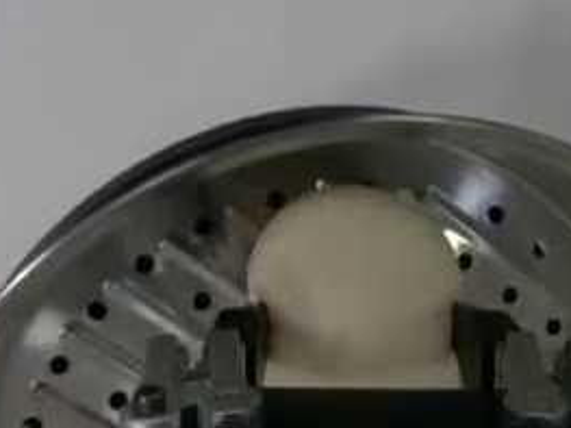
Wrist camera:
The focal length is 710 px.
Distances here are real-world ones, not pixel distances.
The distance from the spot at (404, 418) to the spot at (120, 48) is 29.9 cm.
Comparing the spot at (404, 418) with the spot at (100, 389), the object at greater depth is the spot at (100, 389).
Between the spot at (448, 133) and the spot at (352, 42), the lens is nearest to the spot at (448, 133).
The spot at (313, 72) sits 42.0 cm from the camera.
